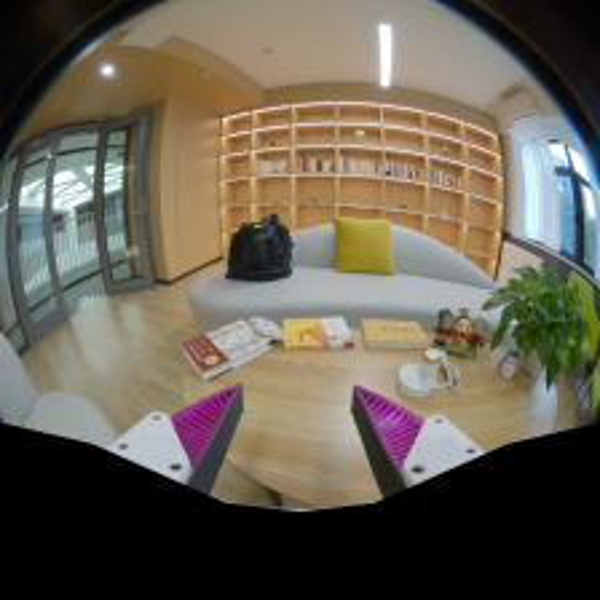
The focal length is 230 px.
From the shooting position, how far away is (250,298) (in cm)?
109.5

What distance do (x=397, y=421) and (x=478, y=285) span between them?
1.686m

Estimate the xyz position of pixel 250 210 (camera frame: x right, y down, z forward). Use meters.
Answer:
(-0.668, -1.189, 2.938)

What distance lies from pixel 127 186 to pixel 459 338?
297.6 centimetres

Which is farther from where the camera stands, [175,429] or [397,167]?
[397,167]

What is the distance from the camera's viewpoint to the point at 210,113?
2.071 m

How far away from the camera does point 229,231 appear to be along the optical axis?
3.184 meters

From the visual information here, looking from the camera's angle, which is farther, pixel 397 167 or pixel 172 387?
pixel 397 167

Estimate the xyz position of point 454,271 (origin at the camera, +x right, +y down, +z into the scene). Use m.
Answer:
(1.060, -0.188, 1.357)

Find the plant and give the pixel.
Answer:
[550,317]

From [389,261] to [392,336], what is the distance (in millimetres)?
904

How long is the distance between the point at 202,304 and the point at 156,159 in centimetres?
183.1

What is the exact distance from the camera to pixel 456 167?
2.114m

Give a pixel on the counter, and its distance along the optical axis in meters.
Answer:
(295, 403), 0.470 meters

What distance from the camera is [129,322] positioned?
1.613m

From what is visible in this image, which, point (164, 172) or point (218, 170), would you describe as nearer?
point (164, 172)

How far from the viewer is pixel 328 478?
0.303 metres

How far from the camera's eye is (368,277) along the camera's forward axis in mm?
1390

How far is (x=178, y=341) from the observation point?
1443mm
